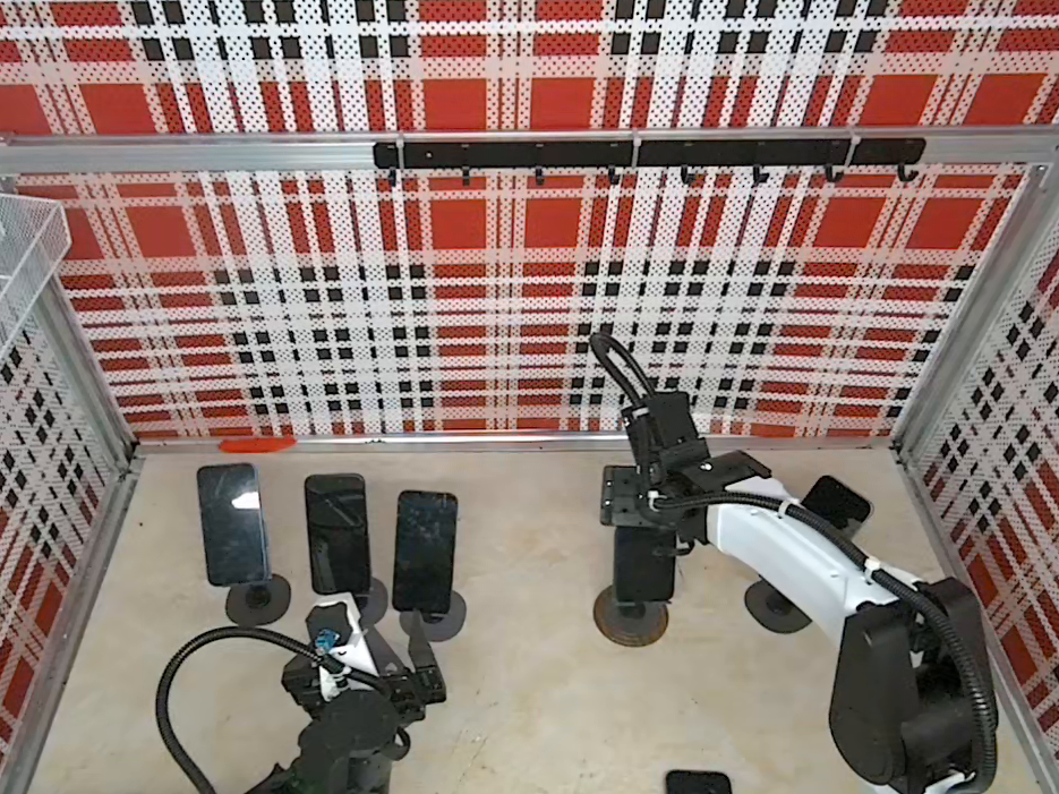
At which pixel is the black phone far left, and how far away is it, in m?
(222, 486), 0.994 m
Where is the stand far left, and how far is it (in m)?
(259, 604), 1.041 m
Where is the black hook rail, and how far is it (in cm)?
(833, 154), 89.4 cm
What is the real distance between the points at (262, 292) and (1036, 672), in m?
1.07
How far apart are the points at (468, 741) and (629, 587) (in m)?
0.25
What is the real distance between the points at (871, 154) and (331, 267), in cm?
63.8
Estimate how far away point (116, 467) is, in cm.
126.2
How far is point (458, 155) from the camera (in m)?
0.90
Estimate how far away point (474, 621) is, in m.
1.05
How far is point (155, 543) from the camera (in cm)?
114.0
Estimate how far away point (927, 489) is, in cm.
122.7
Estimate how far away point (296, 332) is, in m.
1.14
